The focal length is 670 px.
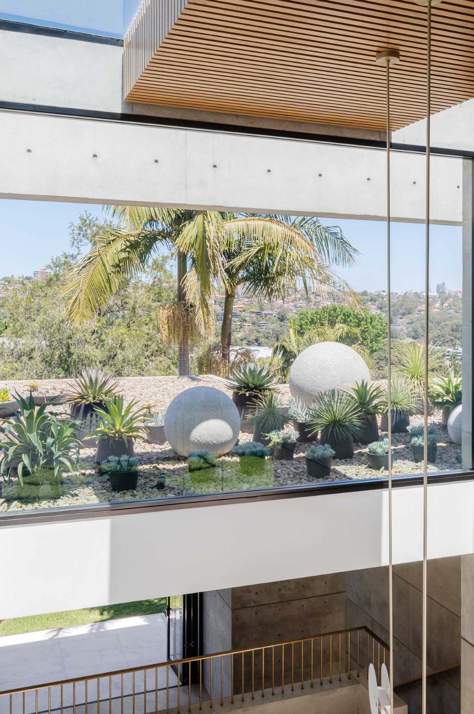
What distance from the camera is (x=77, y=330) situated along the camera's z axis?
16.8 feet

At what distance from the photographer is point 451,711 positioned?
27.1ft

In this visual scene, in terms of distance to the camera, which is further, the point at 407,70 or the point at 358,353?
the point at 358,353

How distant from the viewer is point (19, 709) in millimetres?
8444

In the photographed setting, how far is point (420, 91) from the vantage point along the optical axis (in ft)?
14.5

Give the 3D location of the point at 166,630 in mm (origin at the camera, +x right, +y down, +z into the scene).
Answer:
(-1135, 4408, 11278)

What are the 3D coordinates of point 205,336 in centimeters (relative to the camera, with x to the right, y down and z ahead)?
(-24, -16, 532)

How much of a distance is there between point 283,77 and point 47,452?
300 centimetres

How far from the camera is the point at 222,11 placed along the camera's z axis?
3.20 metres

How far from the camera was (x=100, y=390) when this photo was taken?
16.5 feet

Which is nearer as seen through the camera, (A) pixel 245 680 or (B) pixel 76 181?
(B) pixel 76 181

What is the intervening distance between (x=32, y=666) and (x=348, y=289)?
24.8 feet

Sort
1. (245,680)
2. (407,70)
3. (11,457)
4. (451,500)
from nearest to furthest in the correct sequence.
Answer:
(407,70) < (11,457) < (451,500) < (245,680)

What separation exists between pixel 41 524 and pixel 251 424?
1.69 m

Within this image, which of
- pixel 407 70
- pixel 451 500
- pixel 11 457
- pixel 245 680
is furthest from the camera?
pixel 245 680

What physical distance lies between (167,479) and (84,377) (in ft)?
3.22

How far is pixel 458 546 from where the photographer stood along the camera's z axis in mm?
5668

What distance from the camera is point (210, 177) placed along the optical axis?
203 inches

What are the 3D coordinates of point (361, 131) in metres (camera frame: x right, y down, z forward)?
(1.04, -1.88, 5.48)

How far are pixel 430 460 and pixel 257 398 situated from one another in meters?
1.65

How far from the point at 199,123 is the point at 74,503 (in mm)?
2951

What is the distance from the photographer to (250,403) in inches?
212
